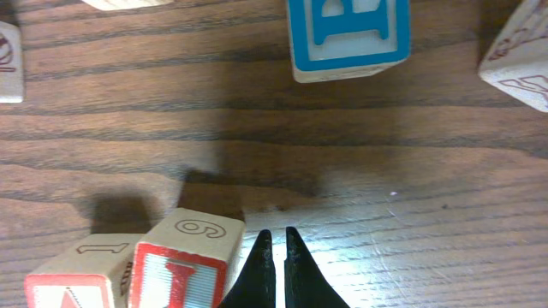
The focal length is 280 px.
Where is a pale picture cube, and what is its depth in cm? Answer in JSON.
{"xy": [187, 251], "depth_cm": 8.5}
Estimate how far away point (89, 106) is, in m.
0.111
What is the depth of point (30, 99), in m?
0.112
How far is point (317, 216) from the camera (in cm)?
11.0
